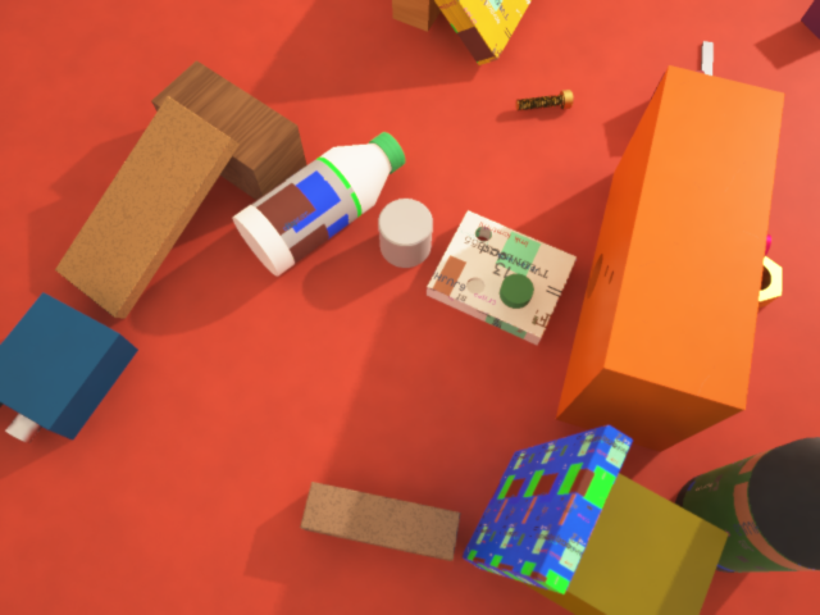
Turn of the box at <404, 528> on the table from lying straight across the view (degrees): 11
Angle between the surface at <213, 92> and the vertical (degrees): 90
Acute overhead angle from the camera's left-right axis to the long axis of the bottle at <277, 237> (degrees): 41
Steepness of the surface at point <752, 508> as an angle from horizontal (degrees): 90
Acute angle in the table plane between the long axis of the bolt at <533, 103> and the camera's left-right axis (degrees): 8
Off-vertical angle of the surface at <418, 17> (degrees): 0
